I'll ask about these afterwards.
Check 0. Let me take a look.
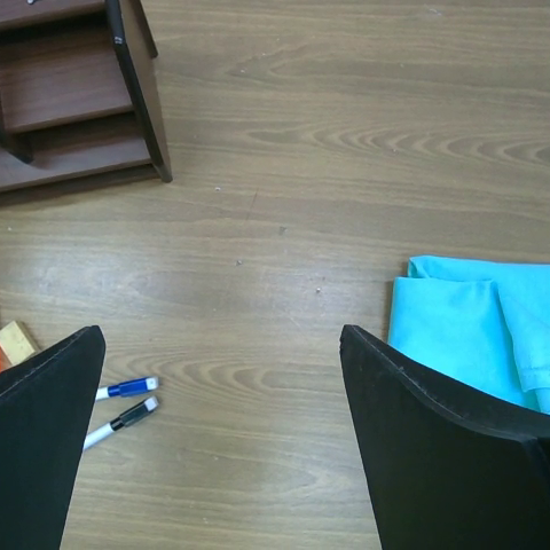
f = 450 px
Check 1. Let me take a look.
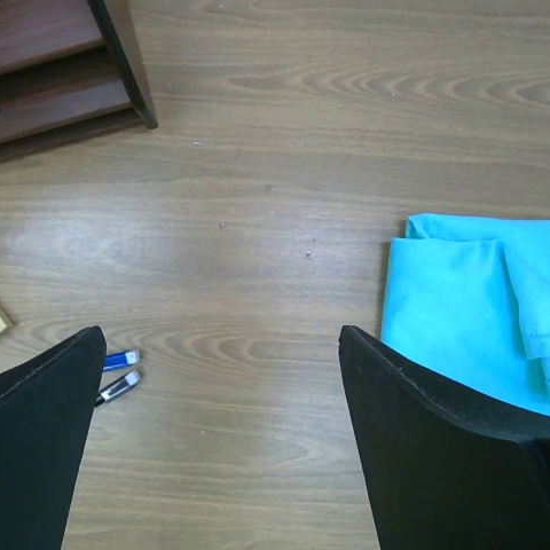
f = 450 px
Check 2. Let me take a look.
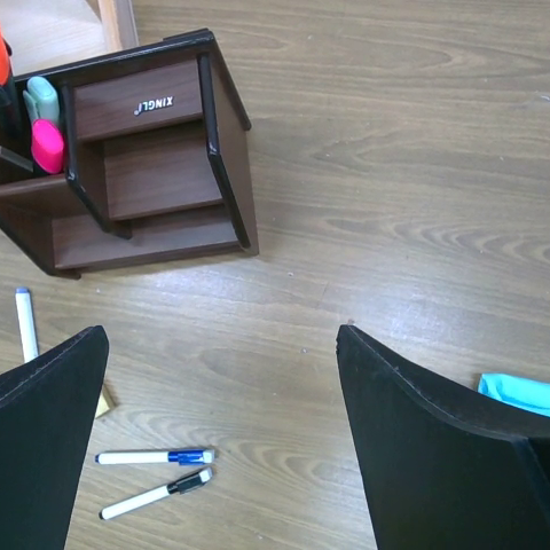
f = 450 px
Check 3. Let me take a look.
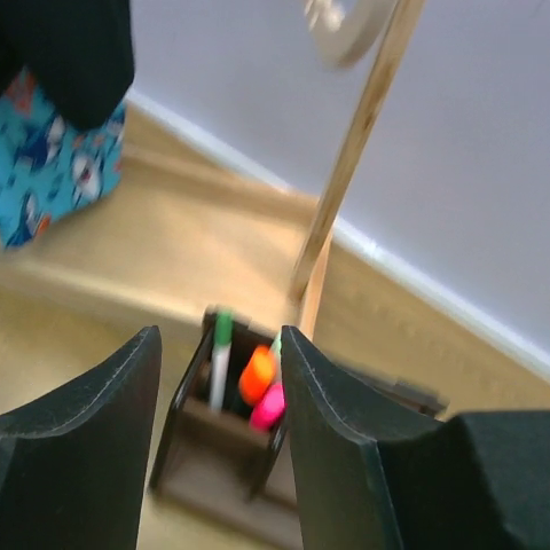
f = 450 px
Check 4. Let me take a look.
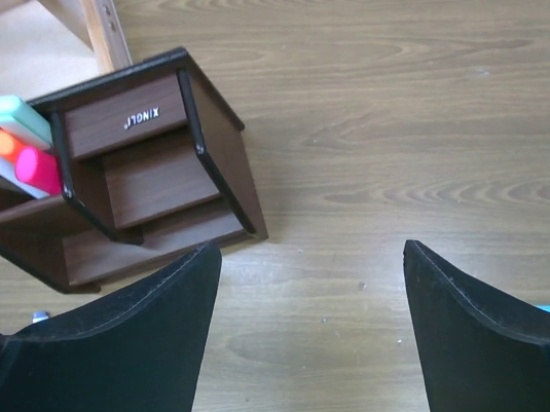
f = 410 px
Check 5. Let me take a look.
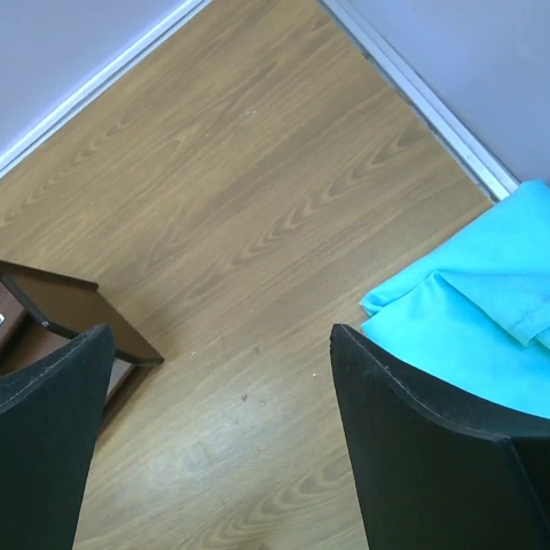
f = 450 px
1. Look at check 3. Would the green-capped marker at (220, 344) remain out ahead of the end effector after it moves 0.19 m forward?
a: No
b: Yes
a
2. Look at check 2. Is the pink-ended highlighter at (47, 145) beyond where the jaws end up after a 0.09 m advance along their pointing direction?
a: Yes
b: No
a
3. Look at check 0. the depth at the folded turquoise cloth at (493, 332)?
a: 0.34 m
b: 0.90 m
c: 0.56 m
a
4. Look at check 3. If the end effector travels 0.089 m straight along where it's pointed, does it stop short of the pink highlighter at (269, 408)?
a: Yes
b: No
b
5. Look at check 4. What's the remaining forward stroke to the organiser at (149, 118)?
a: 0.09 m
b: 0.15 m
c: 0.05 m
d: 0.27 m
b
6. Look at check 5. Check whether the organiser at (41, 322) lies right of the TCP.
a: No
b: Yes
a
